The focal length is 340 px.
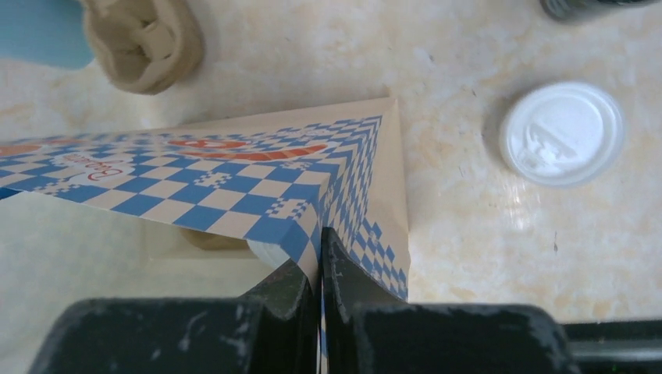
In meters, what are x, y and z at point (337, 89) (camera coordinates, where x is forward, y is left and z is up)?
(0.372, -0.007, 0.110)

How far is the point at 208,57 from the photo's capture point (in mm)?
401

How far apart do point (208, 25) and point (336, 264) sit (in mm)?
393

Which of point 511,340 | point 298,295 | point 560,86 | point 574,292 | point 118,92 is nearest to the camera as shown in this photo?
point 511,340

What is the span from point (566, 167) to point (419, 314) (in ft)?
1.133

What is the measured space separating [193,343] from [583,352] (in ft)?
1.518

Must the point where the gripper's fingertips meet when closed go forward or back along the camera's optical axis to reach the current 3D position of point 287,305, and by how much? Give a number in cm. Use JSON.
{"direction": "back", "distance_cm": 7.9}

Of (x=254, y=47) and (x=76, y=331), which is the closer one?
(x=76, y=331)

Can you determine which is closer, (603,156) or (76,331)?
(76,331)

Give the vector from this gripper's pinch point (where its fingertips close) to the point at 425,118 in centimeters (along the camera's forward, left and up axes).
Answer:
(20.8, -10.3, 9.6)

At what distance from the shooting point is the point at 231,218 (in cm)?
11.0

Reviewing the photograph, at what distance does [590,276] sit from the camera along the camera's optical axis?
0.345 meters

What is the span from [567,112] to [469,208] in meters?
0.126

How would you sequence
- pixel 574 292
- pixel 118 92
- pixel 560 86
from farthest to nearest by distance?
pixel 118 92, pixel 574 292, pixel 560 86

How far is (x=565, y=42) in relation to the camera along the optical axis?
316 mm

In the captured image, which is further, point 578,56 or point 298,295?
point 578,56

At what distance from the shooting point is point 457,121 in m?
0.350

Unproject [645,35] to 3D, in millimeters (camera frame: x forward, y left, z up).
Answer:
(302, -283, 139)

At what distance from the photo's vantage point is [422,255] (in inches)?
15.03

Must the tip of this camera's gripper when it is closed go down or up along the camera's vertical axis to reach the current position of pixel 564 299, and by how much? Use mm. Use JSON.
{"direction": "down", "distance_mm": 97}

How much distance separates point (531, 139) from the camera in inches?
12.17

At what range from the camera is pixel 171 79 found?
0.356m

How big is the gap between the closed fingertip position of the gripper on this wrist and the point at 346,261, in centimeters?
4.7

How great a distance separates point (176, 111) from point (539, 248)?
0.450 metres

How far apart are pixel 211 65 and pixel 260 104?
0.255 ft

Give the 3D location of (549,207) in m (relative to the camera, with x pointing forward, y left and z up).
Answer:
(0.344, -0.224, -0.019)

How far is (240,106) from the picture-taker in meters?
0.402
